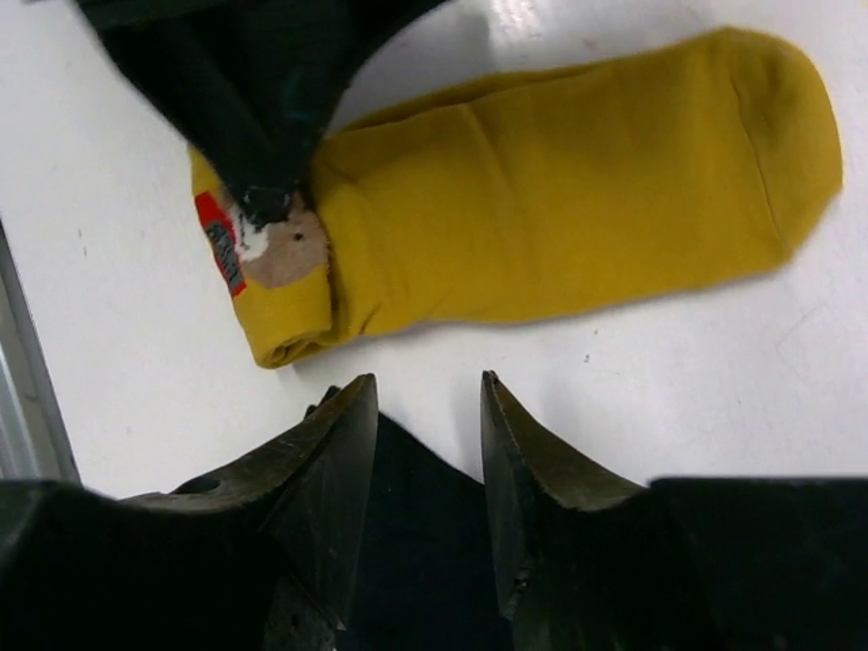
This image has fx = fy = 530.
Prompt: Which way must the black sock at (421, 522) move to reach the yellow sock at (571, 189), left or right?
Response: right

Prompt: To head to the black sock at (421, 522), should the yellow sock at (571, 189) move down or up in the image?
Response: down

